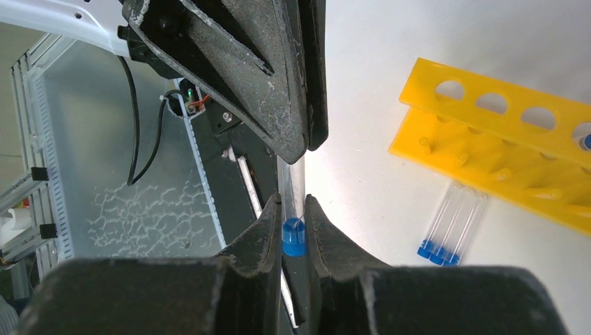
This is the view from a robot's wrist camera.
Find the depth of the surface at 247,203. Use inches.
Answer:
Roughly 16.2 in from the viewpoint.
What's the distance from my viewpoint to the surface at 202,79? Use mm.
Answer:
The camera is 118 mm from the surface at 202,79.
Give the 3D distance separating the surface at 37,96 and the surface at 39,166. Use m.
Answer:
Best guess: 0.161 m.
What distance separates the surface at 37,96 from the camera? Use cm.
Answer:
66.4 cm, roughly.
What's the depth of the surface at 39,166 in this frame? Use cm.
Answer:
63.6 cm from the camera.
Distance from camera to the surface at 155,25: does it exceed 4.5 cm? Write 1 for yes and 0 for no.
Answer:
1
